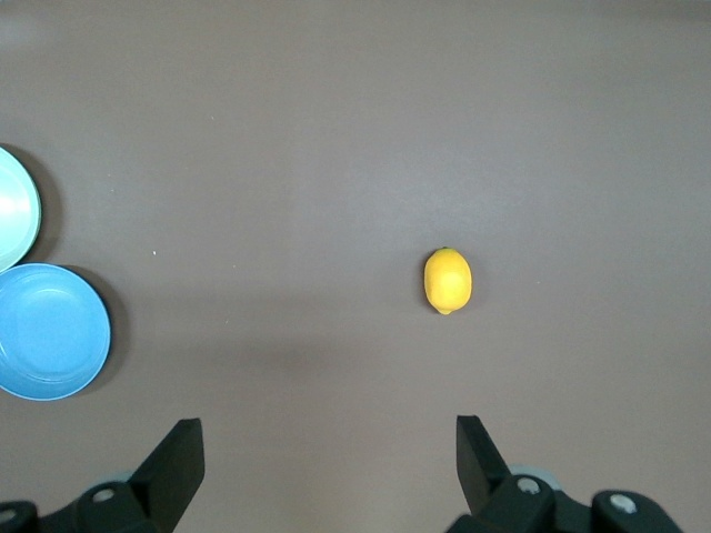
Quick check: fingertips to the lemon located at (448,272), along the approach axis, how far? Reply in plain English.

Counting only the direction the gripper points, the lemon located at (448,272) is ahead of the jaw tips by 40.1 centimeters.

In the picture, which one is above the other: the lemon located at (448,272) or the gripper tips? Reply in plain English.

The lemon located at (448,272) appears above the gripper tips in the picture.

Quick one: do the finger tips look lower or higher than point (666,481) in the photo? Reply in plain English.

In the photo, the finger tips appear higher than point (666,481).

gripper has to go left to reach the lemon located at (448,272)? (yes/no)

no

